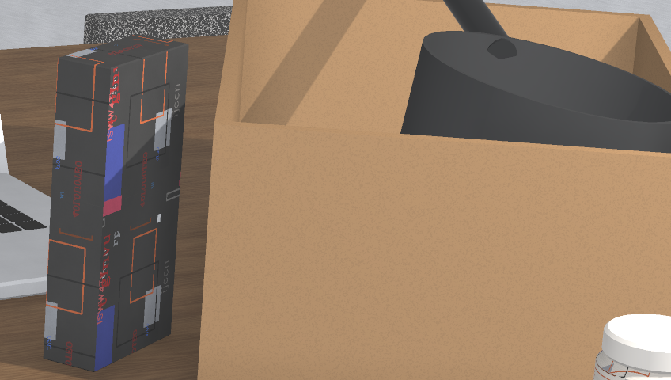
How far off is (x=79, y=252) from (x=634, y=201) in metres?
0.333

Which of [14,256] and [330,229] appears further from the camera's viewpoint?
[14,256]

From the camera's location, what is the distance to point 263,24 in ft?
6.235

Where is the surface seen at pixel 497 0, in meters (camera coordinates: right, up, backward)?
(0.264, 0.310, -4.313)

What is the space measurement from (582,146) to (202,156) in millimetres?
589

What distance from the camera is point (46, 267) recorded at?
1.747 m

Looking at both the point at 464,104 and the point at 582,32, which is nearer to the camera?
the point at 464,104

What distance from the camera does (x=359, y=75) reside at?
191.1cm

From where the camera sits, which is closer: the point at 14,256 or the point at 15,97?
the point at 14,256

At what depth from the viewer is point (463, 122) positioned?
1570mm

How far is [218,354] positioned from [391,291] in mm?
109

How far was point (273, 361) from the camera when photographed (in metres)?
1.557

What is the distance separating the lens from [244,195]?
5.016 feet

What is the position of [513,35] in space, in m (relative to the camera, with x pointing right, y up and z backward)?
(0.128, 0.112, -1.904)

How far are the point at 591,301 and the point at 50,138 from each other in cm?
67.9

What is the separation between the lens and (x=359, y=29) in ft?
6.240

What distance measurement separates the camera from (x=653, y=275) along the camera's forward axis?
1544 mm
